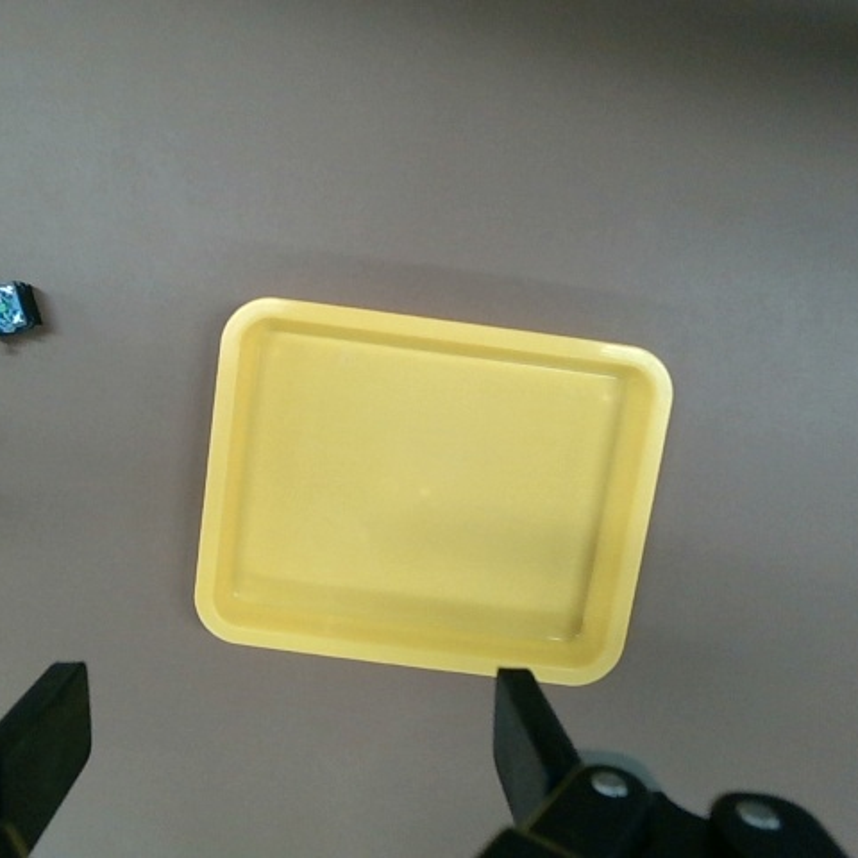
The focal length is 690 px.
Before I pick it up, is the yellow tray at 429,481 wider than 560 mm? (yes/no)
No.
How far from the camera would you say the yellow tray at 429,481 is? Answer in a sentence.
The estimated depth of the yellow tray at 429,481 from the camera is 0.543 m.
